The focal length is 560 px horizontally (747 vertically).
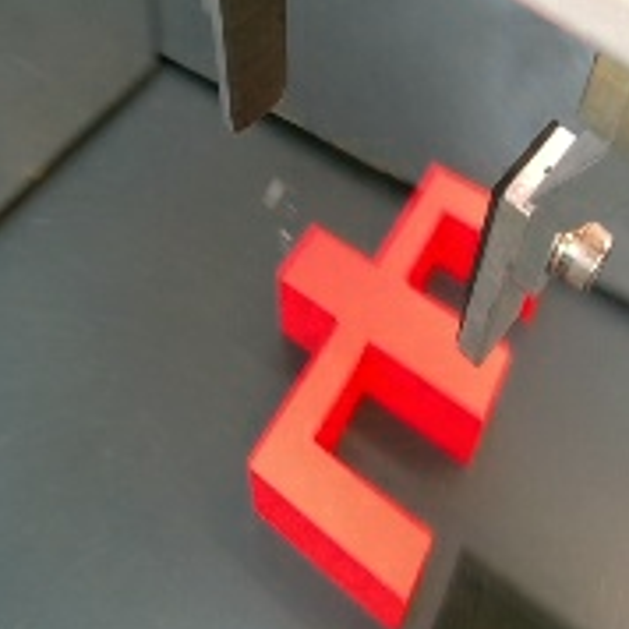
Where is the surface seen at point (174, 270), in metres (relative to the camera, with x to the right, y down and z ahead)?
(-0.073, -0.017, 0.293)

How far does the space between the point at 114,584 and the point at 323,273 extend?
0.128m

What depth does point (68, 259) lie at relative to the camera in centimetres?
29.7

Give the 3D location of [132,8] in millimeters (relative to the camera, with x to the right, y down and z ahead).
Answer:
(-120, -152, 365)

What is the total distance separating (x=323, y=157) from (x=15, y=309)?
18.1 centimetres

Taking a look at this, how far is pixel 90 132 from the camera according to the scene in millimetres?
349

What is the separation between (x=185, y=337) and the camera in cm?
27.2

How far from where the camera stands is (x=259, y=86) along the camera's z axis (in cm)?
17.7

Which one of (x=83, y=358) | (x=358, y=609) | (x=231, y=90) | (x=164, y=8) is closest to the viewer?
(x=231, y=90)

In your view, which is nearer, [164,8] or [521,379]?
[521,379]

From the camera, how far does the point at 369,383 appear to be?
25.0 cm

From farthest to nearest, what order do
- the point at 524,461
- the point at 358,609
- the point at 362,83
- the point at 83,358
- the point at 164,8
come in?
the point at 164,8 > the point at 362,83 > the point at 83,358 > the point at 524,461 > the point at 358,609

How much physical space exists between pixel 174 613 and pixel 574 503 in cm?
16.5

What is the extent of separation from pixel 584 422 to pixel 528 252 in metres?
0.158

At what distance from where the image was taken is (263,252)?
29.9cm

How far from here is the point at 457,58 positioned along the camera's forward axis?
0.986 ft

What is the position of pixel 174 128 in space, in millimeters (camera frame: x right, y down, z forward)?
(-88, -88, 350)

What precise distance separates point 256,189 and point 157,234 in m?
0.060

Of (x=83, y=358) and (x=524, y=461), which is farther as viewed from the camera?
(x=83, y=358)

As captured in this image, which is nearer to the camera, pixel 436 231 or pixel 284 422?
pixel 284 422

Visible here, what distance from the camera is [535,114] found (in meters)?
0.286

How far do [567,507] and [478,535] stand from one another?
40mm

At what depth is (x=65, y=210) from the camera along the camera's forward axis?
0.314 metres
